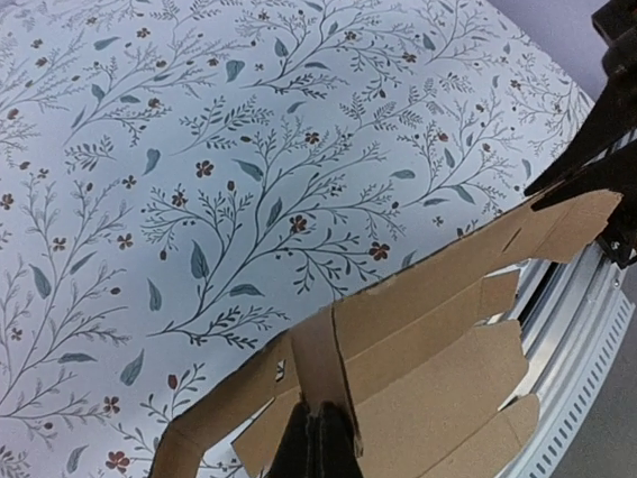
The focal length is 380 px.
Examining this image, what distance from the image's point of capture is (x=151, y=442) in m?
0.245

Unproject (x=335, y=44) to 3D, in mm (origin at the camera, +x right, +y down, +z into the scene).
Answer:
(20, -223, 401)

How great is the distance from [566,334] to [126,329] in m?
0.417

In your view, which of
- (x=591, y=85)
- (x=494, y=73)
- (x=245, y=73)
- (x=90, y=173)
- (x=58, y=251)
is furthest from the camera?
(x=591, y=85)

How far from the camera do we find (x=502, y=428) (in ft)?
0.966

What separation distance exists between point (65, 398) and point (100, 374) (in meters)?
0.039

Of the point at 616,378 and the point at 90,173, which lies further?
the point at 616,378

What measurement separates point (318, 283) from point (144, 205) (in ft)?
0.528

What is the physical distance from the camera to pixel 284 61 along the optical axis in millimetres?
379

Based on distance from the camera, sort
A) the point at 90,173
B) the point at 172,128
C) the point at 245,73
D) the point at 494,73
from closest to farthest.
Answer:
the point at 90,173, the point at 172,128, the point at 245,73, the point at 494,73

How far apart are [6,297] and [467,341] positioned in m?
0.405

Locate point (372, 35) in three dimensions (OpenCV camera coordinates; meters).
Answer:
(0.067, -0.247, 0.418)

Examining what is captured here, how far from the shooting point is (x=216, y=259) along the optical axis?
0.300 m

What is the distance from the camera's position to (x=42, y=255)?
269 millimetres

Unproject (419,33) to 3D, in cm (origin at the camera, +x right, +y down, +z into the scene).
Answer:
(13.3, -26.8, 43.9)

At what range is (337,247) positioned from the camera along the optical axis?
32.3 centimetres

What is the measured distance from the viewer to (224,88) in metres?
0.353

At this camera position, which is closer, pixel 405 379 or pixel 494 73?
pixel 405 379

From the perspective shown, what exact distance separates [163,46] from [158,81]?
5.3 cm

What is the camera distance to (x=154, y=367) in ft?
0.866

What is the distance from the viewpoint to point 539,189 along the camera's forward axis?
0.548ft

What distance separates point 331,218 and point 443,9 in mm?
387

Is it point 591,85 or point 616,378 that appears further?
point 591,85
